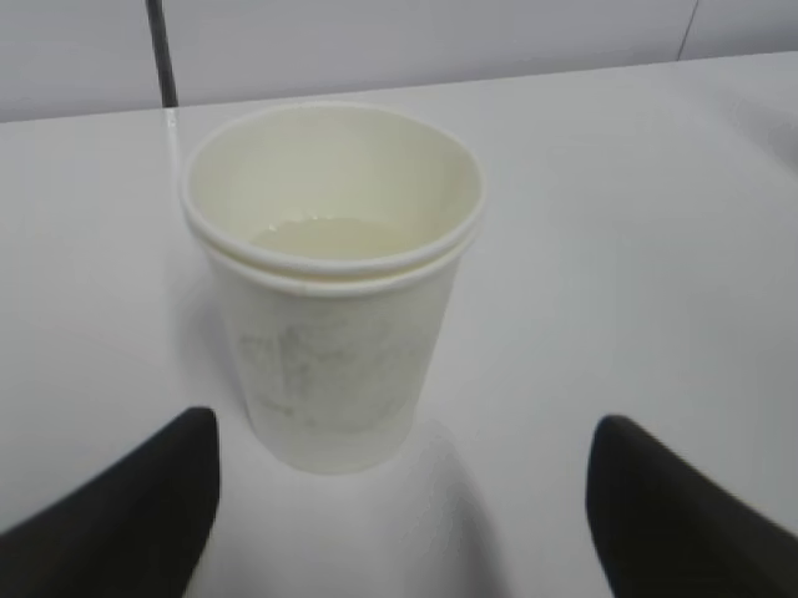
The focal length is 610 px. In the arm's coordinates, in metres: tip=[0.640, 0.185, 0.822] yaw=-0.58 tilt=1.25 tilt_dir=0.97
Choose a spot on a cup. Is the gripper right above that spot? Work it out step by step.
Cup: at (333, 214)
Spot straight below the gripper: (394, 566)
Offset right in the picture ≈ -0.023 m
Offset up in the picture ≈ 0.082 m
Picture right, in the arm's axes = (cos(yaw), sin(yaw)) = (cos(-0.58), sin(-0.58)) = (0.836, -0.548)
Picture up, in the arm's axes = (-sin(yaw), cos(yaw)) = (0.548, 0.836)
Move = offset right × picture right + offset up × picture up = -0.023 × (0.836, -0.548) + 0.082 × (0.548, 0.836) = (0.026, 0.081) m
Target = tip + move = (0.640, 0.185) + (0.026, 0.081) = (0.666, 0.266) m
Length of the move = √(0.026² + 0.081²) = 0.085 m
Lined up (within 0.02 m)? 0.085 ≥ 0.02, so no
